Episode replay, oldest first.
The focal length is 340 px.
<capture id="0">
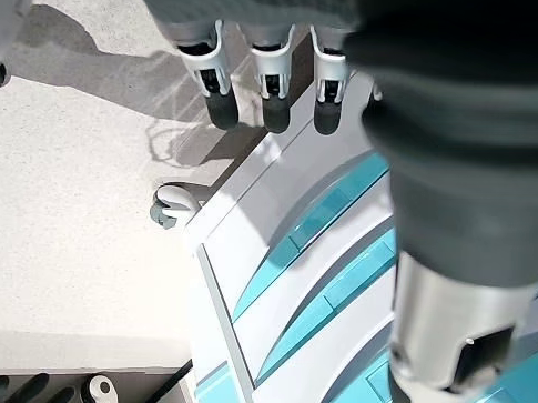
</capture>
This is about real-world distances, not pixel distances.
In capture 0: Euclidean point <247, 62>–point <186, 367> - 117.2 centimetres.
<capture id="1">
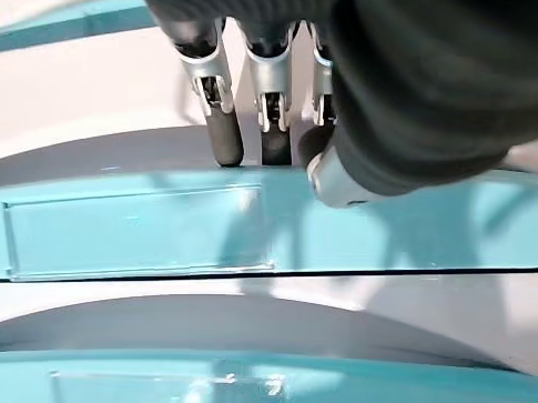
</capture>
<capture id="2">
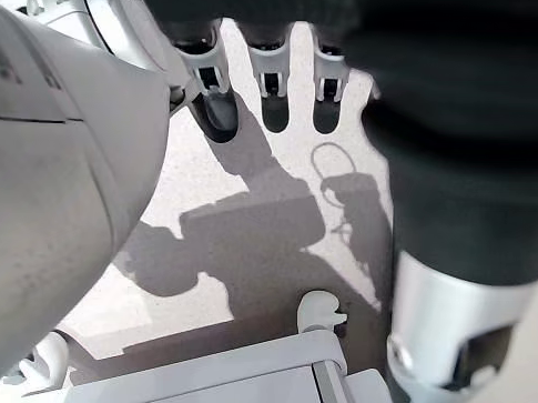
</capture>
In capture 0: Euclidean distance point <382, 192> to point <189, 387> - 131.9 centimetres.
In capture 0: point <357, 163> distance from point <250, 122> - 40.4 centimetres.
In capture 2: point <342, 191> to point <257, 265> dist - 24.2 centimetres.
